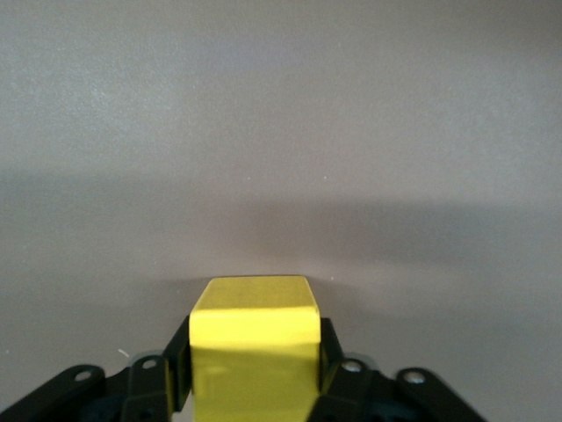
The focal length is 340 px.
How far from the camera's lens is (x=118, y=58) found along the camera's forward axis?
0.16 m

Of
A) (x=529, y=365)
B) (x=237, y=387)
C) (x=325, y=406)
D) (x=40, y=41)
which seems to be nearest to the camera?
(x=325, y=406)

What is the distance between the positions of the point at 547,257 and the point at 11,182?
0.28 meters

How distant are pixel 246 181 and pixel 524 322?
0.17m

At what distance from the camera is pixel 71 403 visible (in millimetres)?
97

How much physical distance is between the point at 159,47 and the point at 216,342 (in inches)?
5.26

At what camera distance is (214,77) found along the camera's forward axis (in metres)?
0.16

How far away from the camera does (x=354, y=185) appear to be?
0.556ft

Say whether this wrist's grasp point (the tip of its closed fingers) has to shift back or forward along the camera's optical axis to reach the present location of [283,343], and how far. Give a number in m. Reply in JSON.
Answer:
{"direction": "back", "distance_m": 0.036}

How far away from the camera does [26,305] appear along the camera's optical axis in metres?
0.18

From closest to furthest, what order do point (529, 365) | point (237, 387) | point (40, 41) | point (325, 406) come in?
1. point (325, 406)
2. point (237, 387)
3. point (40, 41)
4. point (529, 365)

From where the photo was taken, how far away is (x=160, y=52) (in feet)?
0.52

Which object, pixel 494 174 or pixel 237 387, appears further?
pixel 494 174

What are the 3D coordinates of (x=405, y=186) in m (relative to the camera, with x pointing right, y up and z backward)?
(0.061, 0.013, -0.170)

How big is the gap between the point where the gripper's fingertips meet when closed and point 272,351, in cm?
3.8

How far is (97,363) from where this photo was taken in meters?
0.18

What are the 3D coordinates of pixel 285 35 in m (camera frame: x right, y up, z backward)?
(0.001, 0.083, -0.158)

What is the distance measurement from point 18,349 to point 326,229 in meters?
0.17

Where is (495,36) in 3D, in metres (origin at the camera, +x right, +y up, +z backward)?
(0.101, 0.083, -0.160)

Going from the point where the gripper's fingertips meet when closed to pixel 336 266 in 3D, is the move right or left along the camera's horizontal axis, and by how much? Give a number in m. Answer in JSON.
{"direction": "right", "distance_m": 0.038}

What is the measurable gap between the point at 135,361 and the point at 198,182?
0.08 meters

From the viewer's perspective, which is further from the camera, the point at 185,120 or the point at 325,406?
the point at 185,120

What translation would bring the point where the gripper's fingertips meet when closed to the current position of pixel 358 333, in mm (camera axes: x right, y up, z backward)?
(51, -5, -18)

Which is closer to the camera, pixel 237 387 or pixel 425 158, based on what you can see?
pixel 237 387

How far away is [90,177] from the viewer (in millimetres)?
166

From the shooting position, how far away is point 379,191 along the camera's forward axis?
170mm

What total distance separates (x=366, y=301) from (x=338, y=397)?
0.290 feet
